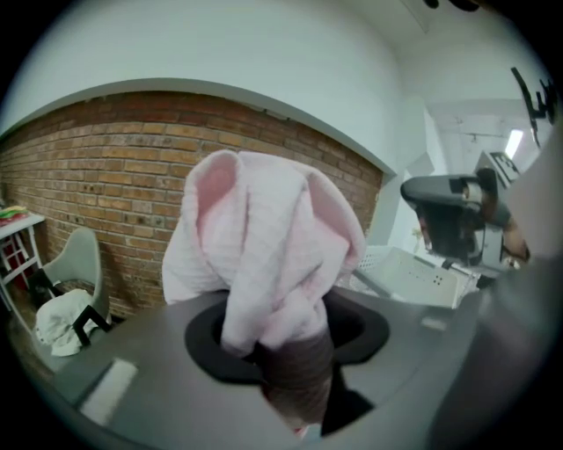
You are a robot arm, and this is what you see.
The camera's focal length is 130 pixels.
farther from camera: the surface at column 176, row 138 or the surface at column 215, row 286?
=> The surface at column 176, row 138
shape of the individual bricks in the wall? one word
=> rectangular
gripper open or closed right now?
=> It looks closed, pinching the fabric at the center.
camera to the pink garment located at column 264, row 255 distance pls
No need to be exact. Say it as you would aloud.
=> Sixty-five millimetres
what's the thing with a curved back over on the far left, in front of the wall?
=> a pale grey-green chair
